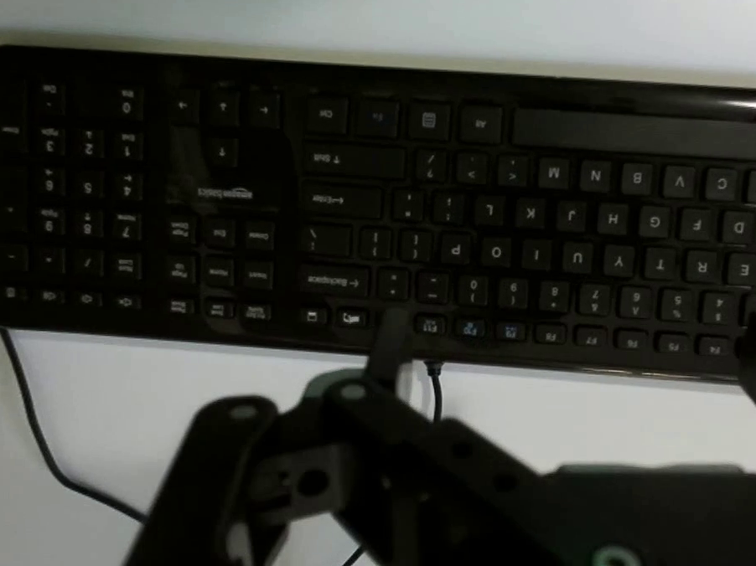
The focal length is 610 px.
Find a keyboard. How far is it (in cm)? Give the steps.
Position in the image: (235, 200)
Endpoints: (449, 360), (466, 73)
Size in pixels = sqrt((466 - 449)**2 + (360 - 73)**2) = 288 px
True size ~ 13.5 cm
Distance from the camera = focal length * true size / size in pixels = 610 * 13.5 / 288 = 28.6 cm
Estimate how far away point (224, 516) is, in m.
0.084
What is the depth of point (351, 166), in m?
0.285
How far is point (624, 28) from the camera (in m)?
0.285
